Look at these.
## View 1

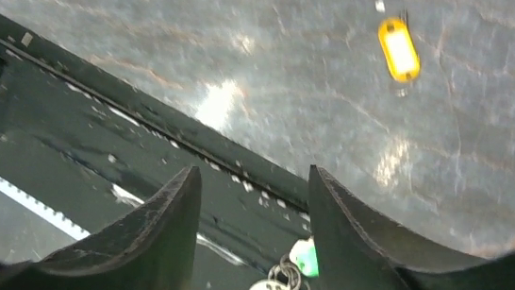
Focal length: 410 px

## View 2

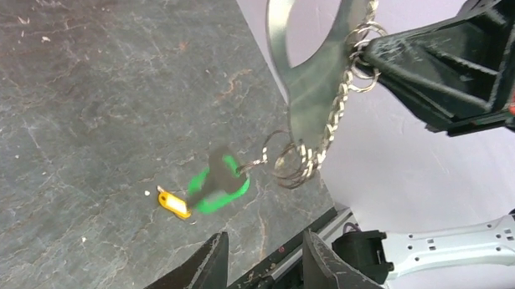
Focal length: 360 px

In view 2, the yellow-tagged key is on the left.
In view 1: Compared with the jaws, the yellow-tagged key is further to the right in the image.
